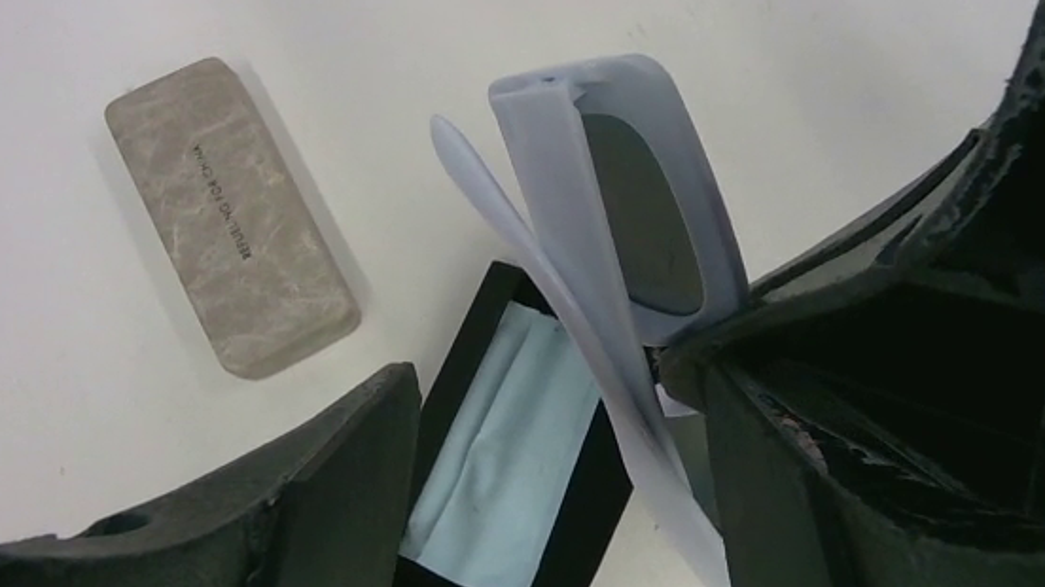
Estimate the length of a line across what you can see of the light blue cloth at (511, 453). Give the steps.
Real span: about 6.3 cm
Edge pixels: (451, 426), (568, 479)
Span in pixels = sqrt((568 - 451)^2 + (479 - 426)^2) = 128 px
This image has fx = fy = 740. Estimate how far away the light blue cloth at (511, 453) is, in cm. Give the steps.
Distance = focal length * real span / span in pixels = 740 * 6.3 / 128 = 36.4 cm
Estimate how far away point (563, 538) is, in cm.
34.5
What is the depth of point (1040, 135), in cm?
6.8
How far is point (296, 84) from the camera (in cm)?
41.3
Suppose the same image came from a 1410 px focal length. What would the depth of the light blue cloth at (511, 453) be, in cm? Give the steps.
Distance = focal length * real span / span in pixels = 1410 * 6.3 / 128 = 69.4 cm
